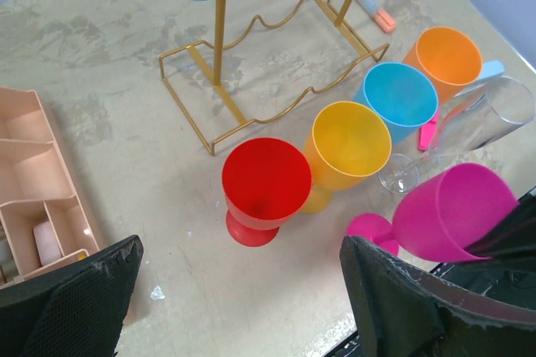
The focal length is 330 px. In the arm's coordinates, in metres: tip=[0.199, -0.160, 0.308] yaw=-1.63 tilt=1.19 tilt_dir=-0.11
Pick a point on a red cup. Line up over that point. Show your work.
Red cup: pixel (266, 169)
Spot straight below the gripper: (230, 284)
Error right in the image ≈ 0.030 m
Error up in the image ≈ 0.112 m
Image right, in the arm's axes = (cos(yaw), sin(yaw)) = (cos(-1.63), sin(-1.63)) = (-0.059, -0.998)
Image up, in the arm's axes = (-sin(yaw), cos(yaw)) = (0.998, -0.059)
Move = error right · image right + error up · image up = 0.030 · (-0.059, -0.998) + 0.112 · (0.998, -0.059) = (0.110, -0.037) m
Goal = tip + move = (0.199, -0.160) + (0.110, -0.037) = (0.309, -0.197) m
Distance to move = √(0.110² + (-0.037)²) = 0.116 m
Already lined up (within 0.02 m)? 0.116 ≥ 0.02, so no
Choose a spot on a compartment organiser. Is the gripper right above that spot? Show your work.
Compartment organiser: pixel (25, 171)
Spot straight below the gripper: (230, 284)
Error right in the image ≈ -0.264 m
Error up in the image ≈ 0.131 m
Image right, in the arm's axes = (cos(yaw), sin(yaw)) = (cos(-1.63), sin(-1.63)) = (-0.059, -0.998)
Image up, in the arm's axes = (-sin(yaw), cos(yaw)) = (0.998, -0.059)
Move = error right · image right + error up · image up = -0.264 · (-0.059, -0.998) + 0.131 · (0.998, -0.059) = (0.146, 0.256) m
Goal = tip + move = (0.199, -0.160) + (0.146, 0.256) = (0.345, 0.096) m
Distance to move = √(0.146² + 0.256²) = 0.295 m
Lined up (within 0.02 m)? 0.295 ≥ 0.02, so no
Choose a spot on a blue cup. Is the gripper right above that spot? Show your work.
Blue cup: pixel (396, 91)
Spot straight below the gripper: (230, 284)
Error right in the image ≈ 0.187 m
Error up in the image ≈ 0.215 m
Image right, in the arm's axes = (cos(yaw), sin(yaw)) = (cos(-1.63), sin(-1.63)) = (-0.059, -0.998)
Image up, in the arm's axes = (-sin(yaw), cos(yaw)) = (0.998, -0.059)
Move = error right · image right + error up · image up = 0.187 · (-0.059, -0.998) + 0.215 · (0.998, -0.059) = (0.204, -0.199) m
Goal = tip + move = (0.199, -0.160) + (0.204, -0.199) = (0.403, -0.359) m
Distance to move = √(0.204² + (-0.199)²) = 0.285 m
Lined up (within 0.02 m)? 0.285 ≥ 0.02, so no
